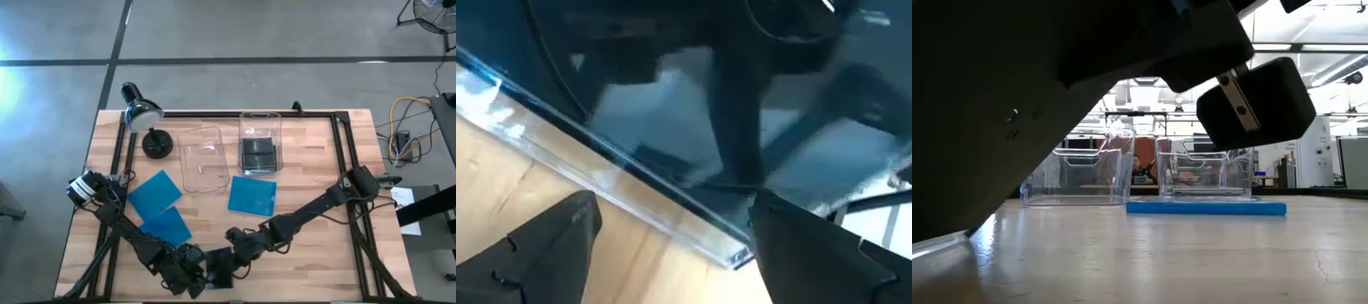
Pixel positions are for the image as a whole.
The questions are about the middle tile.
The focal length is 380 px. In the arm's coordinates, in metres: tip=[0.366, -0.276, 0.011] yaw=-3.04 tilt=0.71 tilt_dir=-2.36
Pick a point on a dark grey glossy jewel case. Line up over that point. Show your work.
Dark grey glossy jewel case: pixel (645, 77)
Where the gripper would land: (642, 202)
Gap right in the image ≈ -0.004 m
Gap up in the image ≈ 0.039 m
Image right, in the arm's axes = (cos(yaw), sin(yaw)) = (cos(-3.04), sin(-3.04)) = (-0.995, -0.101)
Image up, in the arm's axes = (-sin(yaw), cos(yaw)) = (0.101, -0.995)
Move = gap right × image right + gap up × image up = -0.004 × (-0.995, -0.101) + 0.039 × (0.101, -0.995) = (0.008, -0.038) m
New position = tip + move = (0.366, -0.276) + (0.008, -0.038) = (0.374, -0.314) m
Length of the move = √(0.008² + (-0.038)²) = 0.039 m
Lined up to begin with (within 0.02 m)? 0.039 ≥ 0.02, so no
